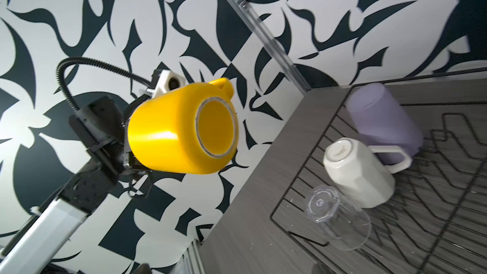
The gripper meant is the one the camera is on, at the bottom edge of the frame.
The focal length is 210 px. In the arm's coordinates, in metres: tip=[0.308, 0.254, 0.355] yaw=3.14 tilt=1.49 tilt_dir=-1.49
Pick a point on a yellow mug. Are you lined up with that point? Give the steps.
Yellow mug: at (183, 128)
Going straight down, the gripper lands: below the image
Error right in the image ≈ -0.020 m
Error up in the image ≈ 0.106 m
Image right, in the arm's axes = (cos(yaw), sin(yaw)) = (cos(3.14), sin(3.14)) = (-1.000, 0.002)
Image up, in the arm's axes = (-sin(yaw), cos(yaw)) = (-0.002, -1.000)
Move = error right · image right + error up · image up = -0.020 · (-1.000, 0.002) + 0.106 · (-0.002, -1.000) = (0.020, -0.106) m
New position = tip + move = (0.308, 0.254) + (0.020, -0.106) = (0.328, 0.148) m
Distance to move = √(0.020² + (-0.106)²) = 0.108 m
Lined up (within 0.02 m)? 0.108 ≥ 0.02, so no
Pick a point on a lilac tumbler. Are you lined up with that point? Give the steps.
Lilac tumbler: at (385, 126)
Going straight down, the gripper lands: below the image
Error right in the image ≈ 0.135 m
Error up in the image ≈ 0.252 m
Image right, in the arm's axes = (cos(yaw), sin(yaw)) = (cos(3.14), sin(3.14)) = (-1.000, 0.002)
Image up, in the arm's axes = (-sin(yaw), cos(yaw)) = (-0.002, -1.000)
Move = error right · image right + error up · image up = 0.135 · (-1.000, 0.002) + 0.252 · (-0.002, -1.000) = (-0.136, -0.252) m
New position = tip + move = (0.308, 0.254) + (-0.136, -0.252) = (0.172, 0.002) m
Distance to move = √((-0.136)² + (-0.252)²) = 0.286 m
Lined up (within 0.02 m)? 0.286 ≥ 0.02, so no
